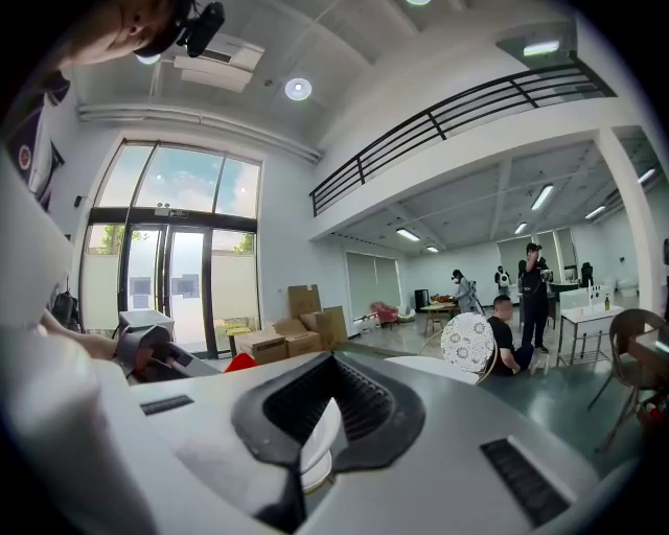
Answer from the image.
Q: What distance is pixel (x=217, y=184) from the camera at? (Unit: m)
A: ~2.560 metres
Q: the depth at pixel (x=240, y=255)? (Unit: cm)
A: ~280.8 centimetres
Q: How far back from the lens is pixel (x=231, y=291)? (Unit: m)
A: ~2.604 metres
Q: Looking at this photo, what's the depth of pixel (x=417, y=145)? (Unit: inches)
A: ~71.2 inches
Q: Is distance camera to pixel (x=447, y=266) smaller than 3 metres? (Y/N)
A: N
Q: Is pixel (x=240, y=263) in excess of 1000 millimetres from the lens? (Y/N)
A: Y
